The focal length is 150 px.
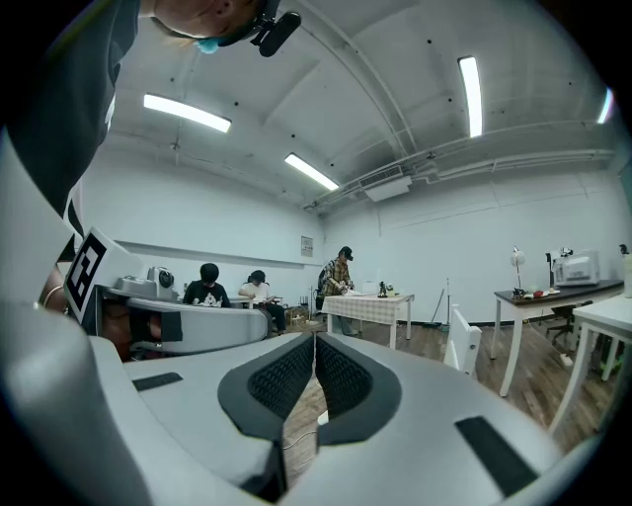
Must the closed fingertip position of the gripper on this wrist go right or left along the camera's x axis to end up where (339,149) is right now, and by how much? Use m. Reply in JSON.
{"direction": "right", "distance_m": 0.480}

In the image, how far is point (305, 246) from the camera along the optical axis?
4.097 m

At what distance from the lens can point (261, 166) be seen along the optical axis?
109.97 inches

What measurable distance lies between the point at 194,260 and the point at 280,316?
1862mm

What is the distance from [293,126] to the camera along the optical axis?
80.09 inches

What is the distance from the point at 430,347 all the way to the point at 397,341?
518mm

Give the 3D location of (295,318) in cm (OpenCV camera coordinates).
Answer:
(-45.2, 144.8, 326.3)

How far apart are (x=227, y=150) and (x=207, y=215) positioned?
1307 mm

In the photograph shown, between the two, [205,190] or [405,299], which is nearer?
[405,299]

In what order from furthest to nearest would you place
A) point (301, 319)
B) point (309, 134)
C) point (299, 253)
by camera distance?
point (299, 253)
point (301, 319)
point (309, 134)

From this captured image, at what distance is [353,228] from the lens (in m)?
3.990

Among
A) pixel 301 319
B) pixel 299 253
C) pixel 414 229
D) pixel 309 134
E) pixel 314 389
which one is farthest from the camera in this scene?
pixel 299 253

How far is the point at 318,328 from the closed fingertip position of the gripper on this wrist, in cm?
317.2

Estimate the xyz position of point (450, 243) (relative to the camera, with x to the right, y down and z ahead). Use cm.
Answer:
(266.0, -24.5, 231.2)

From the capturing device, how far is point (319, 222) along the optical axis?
15.123 ft

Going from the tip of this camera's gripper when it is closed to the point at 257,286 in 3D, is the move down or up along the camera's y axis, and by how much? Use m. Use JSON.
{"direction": "down", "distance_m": 0.496}

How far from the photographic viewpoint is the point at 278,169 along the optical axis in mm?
2943

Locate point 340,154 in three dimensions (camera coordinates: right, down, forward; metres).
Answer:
(0.511, -2.088, 2.684)

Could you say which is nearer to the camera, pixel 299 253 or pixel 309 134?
pixel 309 134

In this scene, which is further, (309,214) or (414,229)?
(309,214)

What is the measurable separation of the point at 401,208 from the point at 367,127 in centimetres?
188.9

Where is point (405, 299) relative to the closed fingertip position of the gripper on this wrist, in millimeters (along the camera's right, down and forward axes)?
(1207, 532, 1654)

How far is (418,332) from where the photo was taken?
2.192 meters

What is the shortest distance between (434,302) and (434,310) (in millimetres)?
159

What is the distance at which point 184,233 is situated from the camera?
2.078 meters

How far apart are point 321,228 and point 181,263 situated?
3745mm

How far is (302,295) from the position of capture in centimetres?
390.1
